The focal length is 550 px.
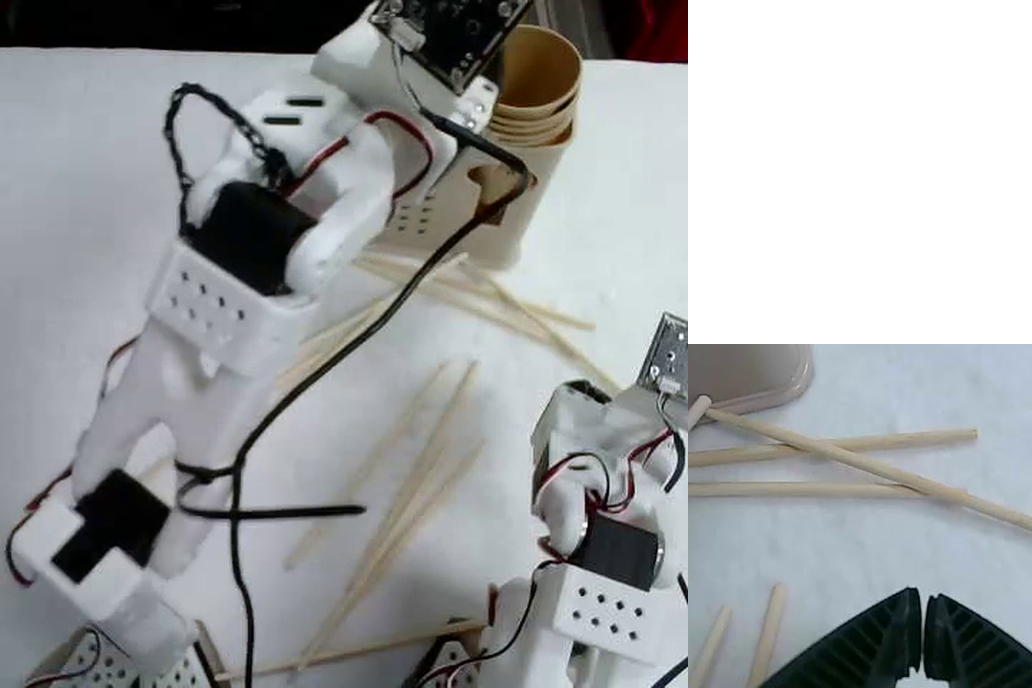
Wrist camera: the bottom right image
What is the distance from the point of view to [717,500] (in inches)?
9.79

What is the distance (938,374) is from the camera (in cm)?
24.8

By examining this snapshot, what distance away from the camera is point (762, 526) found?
238 millimetres

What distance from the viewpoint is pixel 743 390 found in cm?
25.2

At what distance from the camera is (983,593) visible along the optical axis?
20.1 cm

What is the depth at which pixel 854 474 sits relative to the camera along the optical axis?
0.238m

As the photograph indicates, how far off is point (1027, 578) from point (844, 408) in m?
0.113

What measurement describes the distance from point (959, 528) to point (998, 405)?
0.196ft

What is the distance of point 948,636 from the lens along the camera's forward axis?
4.61 inches

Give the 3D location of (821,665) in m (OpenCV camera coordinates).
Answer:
(-0.007, 0.029, 0.107)

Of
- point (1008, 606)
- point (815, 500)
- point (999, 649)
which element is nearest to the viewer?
point (999, 649)

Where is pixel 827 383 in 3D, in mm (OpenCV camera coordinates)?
(-14, -60, 261)

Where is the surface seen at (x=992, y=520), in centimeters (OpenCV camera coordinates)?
(5.2, 0.1, 21.3)

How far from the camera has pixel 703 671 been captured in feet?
0.713

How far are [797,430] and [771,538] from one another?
0.171 ft

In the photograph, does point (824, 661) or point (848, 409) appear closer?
point (824, 661)

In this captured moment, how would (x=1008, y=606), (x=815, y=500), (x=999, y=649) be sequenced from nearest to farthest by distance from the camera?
(x=999, y=649), (x=1008, y=606), (x=815, y=500)

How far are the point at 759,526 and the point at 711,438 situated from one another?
0.170ft

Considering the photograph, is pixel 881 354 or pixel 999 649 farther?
pixel 881 354

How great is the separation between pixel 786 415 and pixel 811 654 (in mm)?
166

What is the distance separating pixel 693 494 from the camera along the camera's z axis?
25.3 centimetres

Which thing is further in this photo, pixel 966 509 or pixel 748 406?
pixel 748 406

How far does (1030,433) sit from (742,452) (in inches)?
4.91
